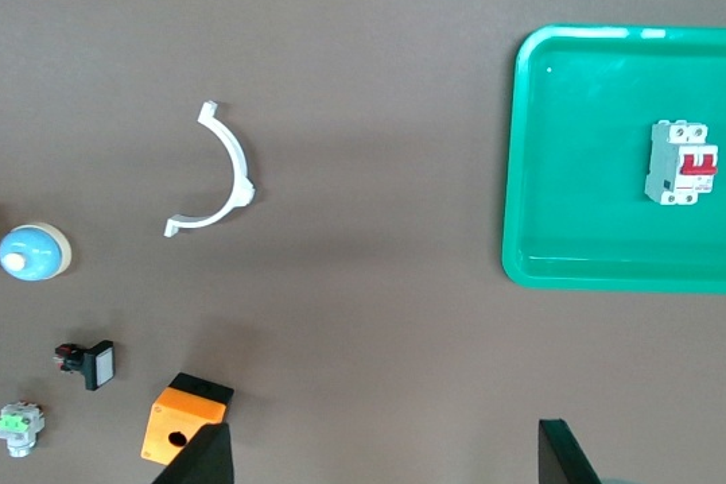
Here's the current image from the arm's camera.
Input: If the end effector should aim straight at the large white arc bracket at (241, 197), what in-plane move is needed (meters)? Answer in JSON. Use signs: + is left and up.
Output: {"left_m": 0.171, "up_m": 0.060}
Input: how to center the jaws on the circuit breaker at (683, 161)? left or right, up or down, how much
In meters, please. Answer in JSON. Count left and up as positive.
Output: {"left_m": -0.255, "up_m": 0.096}
Input: What's the forward offset of the circuit breaker at (683, 161) from the fingertips along the tool axis (meters)? Answer in JSON.
Output: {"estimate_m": 0.320}
Input: Tell me the along-axis distance from the gripper's tips to the large white arc bracket at (241, 197). In meters, please. Answer in JSON.
Output: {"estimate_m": 0.391}
